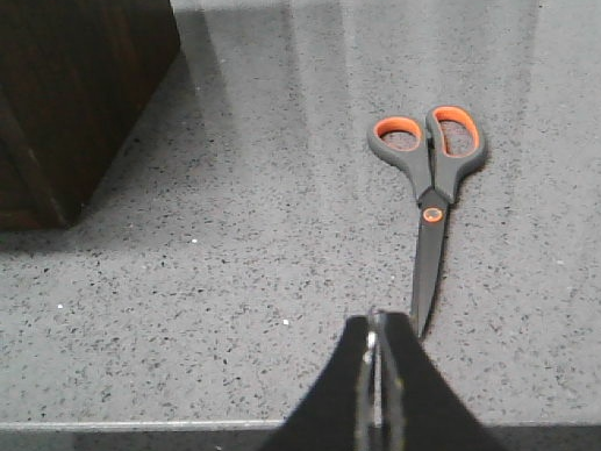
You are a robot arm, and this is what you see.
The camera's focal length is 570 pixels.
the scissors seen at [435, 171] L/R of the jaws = right
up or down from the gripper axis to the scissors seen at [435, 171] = down
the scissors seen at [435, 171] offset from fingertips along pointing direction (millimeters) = 236
